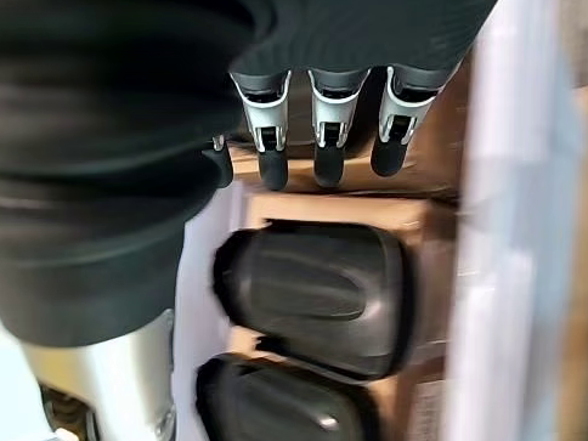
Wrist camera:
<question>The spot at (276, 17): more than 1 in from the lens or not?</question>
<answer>yes</answer>
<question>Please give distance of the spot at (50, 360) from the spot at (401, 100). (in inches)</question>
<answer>About 4.6 in.</answer>
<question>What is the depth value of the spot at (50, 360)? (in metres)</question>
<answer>It's 0.068 m away.</answer>
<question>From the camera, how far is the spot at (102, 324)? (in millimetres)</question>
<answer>It's about 64 mm away.</answer>
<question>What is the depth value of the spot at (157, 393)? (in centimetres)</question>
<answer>That's 7.9 cm.</answer>
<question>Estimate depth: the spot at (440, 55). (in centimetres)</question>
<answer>I'd estimate 8.4 cm.</answer>
